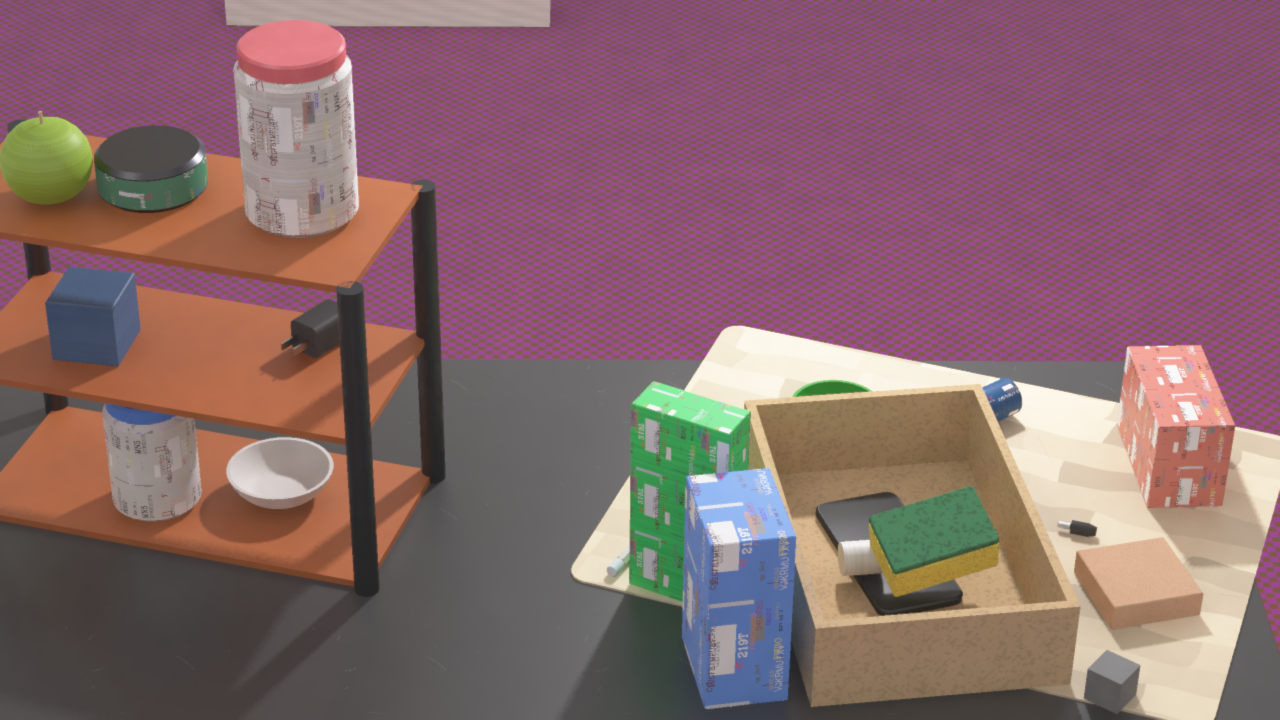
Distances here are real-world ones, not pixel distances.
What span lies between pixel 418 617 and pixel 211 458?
0.908ft

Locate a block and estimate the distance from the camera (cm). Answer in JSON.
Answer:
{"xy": [93, 316], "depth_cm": 208.3}

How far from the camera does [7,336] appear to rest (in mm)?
2142

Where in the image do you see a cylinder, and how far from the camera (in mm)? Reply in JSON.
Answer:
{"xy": [857, 558], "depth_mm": 2086}

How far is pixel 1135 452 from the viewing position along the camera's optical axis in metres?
2.237

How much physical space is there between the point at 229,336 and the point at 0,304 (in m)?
1.970

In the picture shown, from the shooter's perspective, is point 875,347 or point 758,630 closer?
point 758,630

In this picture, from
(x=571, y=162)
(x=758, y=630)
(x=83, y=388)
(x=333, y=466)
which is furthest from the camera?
(x=571, y=162)

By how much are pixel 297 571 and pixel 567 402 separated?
0.326 m

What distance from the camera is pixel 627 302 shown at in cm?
403.5

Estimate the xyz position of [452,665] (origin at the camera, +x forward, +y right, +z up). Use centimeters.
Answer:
(202.6, -14.3, -23.3)

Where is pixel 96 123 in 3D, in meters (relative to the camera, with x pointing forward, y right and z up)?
(4.494, -0.918, 0.400)

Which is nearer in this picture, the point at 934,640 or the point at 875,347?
the point at 934,640

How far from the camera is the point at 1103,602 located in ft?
6.807

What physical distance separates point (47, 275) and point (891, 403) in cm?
71.2

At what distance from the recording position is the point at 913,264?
13.574 ft

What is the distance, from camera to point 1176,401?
218.8 cm

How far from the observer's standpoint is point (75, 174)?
202.1 cm

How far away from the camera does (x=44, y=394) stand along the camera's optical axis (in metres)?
2.291
